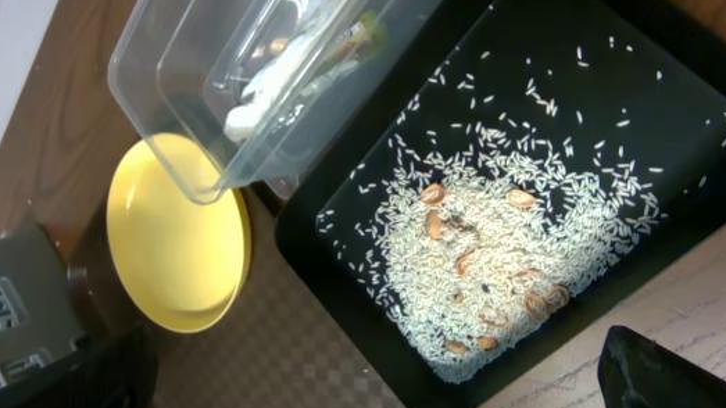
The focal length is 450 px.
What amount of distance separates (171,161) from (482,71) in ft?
0.69

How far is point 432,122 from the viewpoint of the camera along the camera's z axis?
1.007ft

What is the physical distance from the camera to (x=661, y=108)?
243 mm

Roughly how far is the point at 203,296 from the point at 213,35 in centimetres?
23.8

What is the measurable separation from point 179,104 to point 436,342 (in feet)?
0.84

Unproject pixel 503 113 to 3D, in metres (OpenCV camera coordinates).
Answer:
(0.089, -0.058, 0.284)

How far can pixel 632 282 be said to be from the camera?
0.801ft

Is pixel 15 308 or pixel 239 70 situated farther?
pixel 15 308

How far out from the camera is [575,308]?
272mm

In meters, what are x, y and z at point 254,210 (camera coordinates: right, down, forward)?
(-0.093, 0.005, 0.392)

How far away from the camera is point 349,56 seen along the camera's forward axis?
27.0 centimetres

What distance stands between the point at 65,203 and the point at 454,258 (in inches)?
18.65

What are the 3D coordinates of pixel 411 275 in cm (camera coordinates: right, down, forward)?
(3.6, 5.2, 32.7)

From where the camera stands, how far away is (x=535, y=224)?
0.28 m

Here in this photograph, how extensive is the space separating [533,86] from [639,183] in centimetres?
8.3

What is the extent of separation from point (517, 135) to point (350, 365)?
21.9cm

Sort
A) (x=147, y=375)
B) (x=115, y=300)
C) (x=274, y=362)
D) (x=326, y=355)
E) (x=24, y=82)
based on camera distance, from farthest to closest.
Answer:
(x=24, y=82)
(x=115, y=300)
(x=274, y=362)
(x=326, y=355)
(x=147, y=375)

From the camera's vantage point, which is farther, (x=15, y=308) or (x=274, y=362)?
(x=15, y=308)

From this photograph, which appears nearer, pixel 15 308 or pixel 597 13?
pixel 597 13

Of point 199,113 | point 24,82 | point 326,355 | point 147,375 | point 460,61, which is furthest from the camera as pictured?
point 24,82

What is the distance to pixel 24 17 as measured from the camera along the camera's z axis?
19.26 inches

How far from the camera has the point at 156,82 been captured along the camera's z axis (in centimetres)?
32.6

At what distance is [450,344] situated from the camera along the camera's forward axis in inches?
12.56
